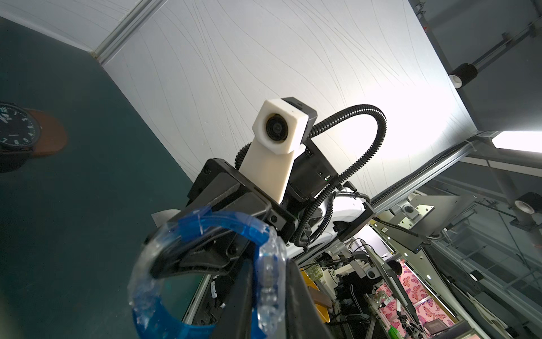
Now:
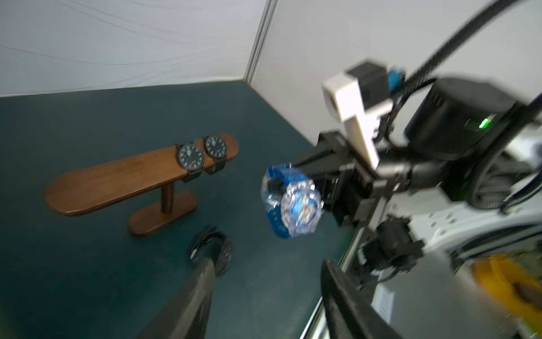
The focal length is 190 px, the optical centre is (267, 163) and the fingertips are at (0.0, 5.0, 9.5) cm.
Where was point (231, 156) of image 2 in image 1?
[47, 151]
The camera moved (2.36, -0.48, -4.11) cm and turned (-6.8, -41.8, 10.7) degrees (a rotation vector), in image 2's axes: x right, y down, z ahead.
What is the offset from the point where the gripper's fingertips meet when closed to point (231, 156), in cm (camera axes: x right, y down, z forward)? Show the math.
In image 1: (47, 151)
Lens distortion: small
With the camera's turn undone = (47, 151) rotated by (6.8, 41.8, -10.7) degrees = (241, 152)
Shift in x = 241 - 231 = 10 px
Pixels from centre = 241 - 267 = -26 px
Depth = (focal length * move right - pixels from centre * move ahead) / shift = (190 * 2.36 - (-26) * (-4.11)) / 10 = (448.4 - 106.86) / 10 = 341.54 / 10 = 34.2 cm
Right of the camera ~ -6.5 cm
Down from the camera ~ -1.1 cm
Offset = (right, down, depth) - fingertips = (-6.5, -1.1, 34.2) - (0.0, 5.0, 9.5) = (-6.5, -6.1, 24.7) cm
Is that point where the fingertips would close? no
